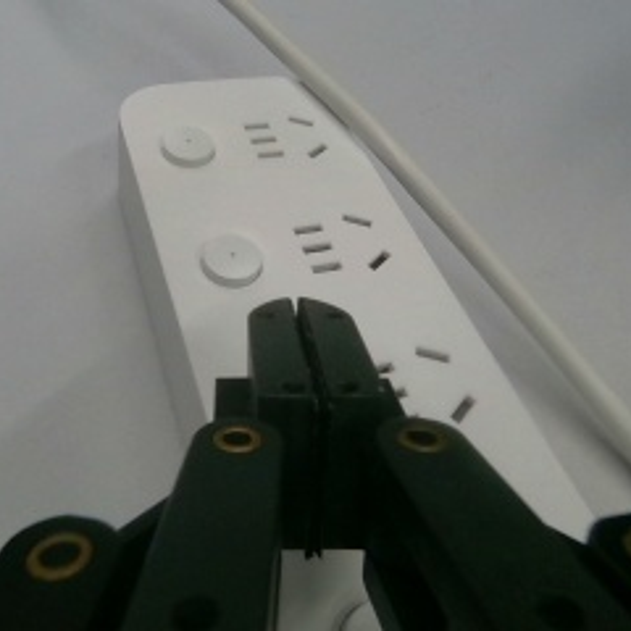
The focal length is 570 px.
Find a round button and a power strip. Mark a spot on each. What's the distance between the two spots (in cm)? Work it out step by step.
Round button: at (230, 253), depth ≈ 13.5 cm
Power strip: at (266, 219), depth ≈ 14.6 cm
Gap in the image plane ≈ 1.3 cm
Depth gap = 14.6 - 13.5 = 1.1 cm
Total distance = sqrt(gap in the image plane^2 + depth gap^2) = sqrt(1.3^2 + 1.1^2) = 1.7 cm
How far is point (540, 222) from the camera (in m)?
0.202
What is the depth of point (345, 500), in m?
0.078
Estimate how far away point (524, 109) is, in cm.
24.4
